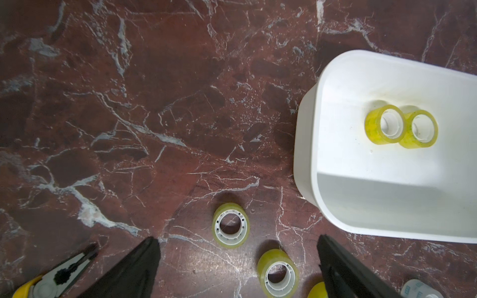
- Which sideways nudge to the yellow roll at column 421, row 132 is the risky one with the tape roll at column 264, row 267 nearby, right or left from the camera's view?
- left
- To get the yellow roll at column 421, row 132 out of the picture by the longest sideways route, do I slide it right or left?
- left
